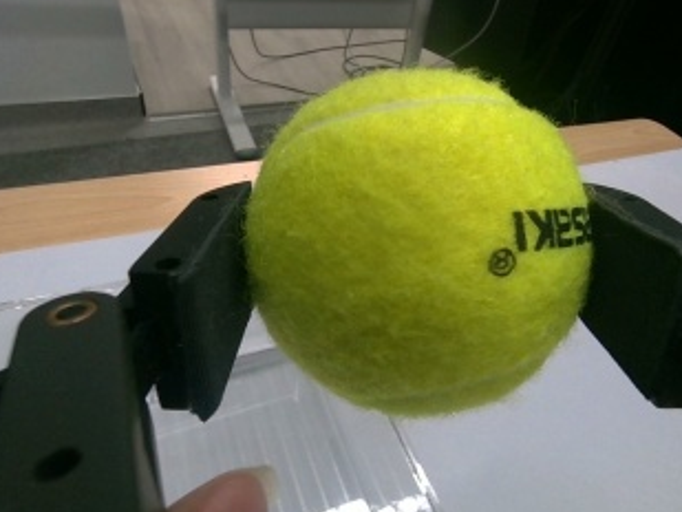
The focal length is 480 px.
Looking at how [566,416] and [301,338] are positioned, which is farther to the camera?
[566,416]

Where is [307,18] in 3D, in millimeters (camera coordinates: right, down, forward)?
(-110, -810, 1650)

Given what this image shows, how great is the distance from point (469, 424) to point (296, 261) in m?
0.217

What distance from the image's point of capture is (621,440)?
26.6 centimetres

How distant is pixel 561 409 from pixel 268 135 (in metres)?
1.612

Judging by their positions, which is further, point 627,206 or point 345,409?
point 345,409

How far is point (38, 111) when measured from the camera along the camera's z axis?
1.669 meters

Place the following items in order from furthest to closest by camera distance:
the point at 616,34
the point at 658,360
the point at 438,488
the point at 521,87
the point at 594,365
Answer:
the point at 521,87, the point at 616,34, the point at 594,365, the point at 438,488, the point at 658,360

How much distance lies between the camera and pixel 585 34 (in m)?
1.433

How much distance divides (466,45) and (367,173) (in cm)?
215.0

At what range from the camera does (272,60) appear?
215.1cm

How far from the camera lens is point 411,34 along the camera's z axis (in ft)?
6.080

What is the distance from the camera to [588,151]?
1.849 ft

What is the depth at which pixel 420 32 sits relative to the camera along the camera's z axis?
1827 millimetres

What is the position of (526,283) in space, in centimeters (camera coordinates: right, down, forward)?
(3.2, 0.5, 8.0)

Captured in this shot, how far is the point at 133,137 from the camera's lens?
5.384ft

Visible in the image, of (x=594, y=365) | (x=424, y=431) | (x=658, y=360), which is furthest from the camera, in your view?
(x=594, y=365)

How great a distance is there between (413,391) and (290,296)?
2.9 centimetres

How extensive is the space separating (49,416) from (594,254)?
95 millimetres

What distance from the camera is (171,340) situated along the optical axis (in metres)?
0.080

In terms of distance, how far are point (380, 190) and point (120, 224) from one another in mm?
353

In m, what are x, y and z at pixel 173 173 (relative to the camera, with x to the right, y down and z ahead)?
(-0.148, -0.073, 0.438)

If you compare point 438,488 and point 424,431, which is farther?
point 424,431
